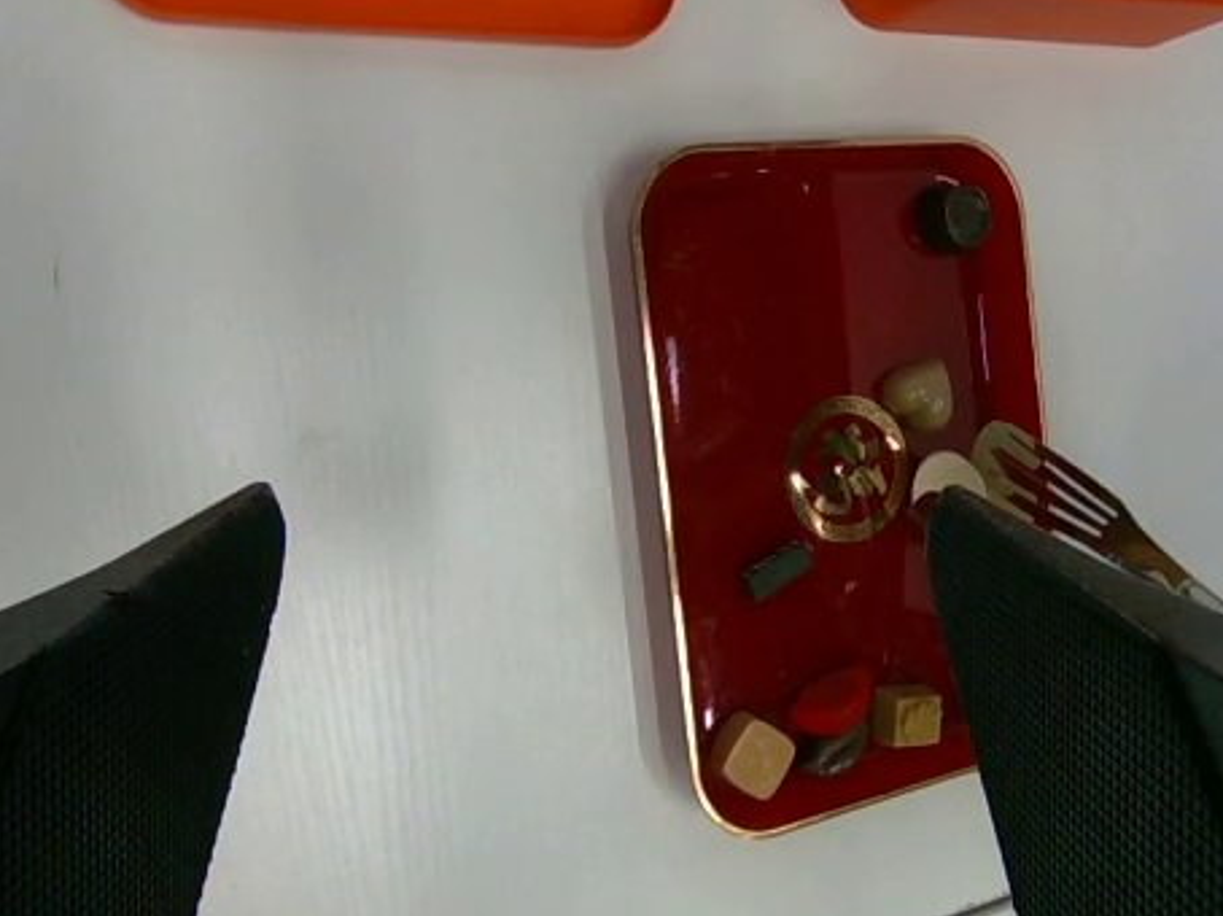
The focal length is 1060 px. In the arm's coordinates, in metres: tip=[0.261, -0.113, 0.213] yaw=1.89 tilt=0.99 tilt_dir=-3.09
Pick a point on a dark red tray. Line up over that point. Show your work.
Dark red tray: at (790, 286)
Going straight down, the gripper lands at: (371, 482)
Gap right in the picture ≈ 0.149 m
Gap up in the picture ≈ 0.070 m
Picture right, in the arm's axes = (cos(yaw), sin(yaw)) = (cos(1.89), sin(1.89)) = (-0.314, 0.949)
Picture up, in the arm's axes = (-sin(yaw), cos(yaw)) = (-0.949, -0.314)
Move = gap right * picture right + gap up * picture up = 0.149 * (-0.314, 0.949) + 0.070 * (-0.949, -0.314) = (-0.113, 0.119) m
Target = tip + move = (0.261, -0.113) + (-0.113, 0.119) = (0.148, 0.006) m
Length of the move = sqrt((-0.113)^2 + 0.119^2) = 0.164 m
Lined up to begin with (within 0.02 m)? 0.164 >= 0.02, so no
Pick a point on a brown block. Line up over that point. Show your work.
Brown block: at (903, 709)
Going straight down, the gripper lands at: (371, 482)
Gap right in the picture ≈ 0.193 m
Gap up in the picture ≈ -0.086 m
Picture right, in the arm's axes = (cos(yaw), sin(yaw)) = (cos(1.89), sin(1.89)) = (-0.314, 0.949)
Picture up, in the arm's axes = (-sin(yaw), cos(yaw)) = (-0.949, -0.314)
Move = gap right * picture right + gap up * picture up = 0.193 * (-0.314, 0.949) + (-0.086) * (-0.949, -0.314) = (0.021, 0.210) m
Target = tip + move = (0.261, -0.113) + (0.021, 0.210) = (0.282, 0.097) m
Length of the move = sqrt(0.021^2 + 0.210^2) = 0.211 m
Lined up to begin with (within 0.02 m)? 0.211 >= 0.02, so no
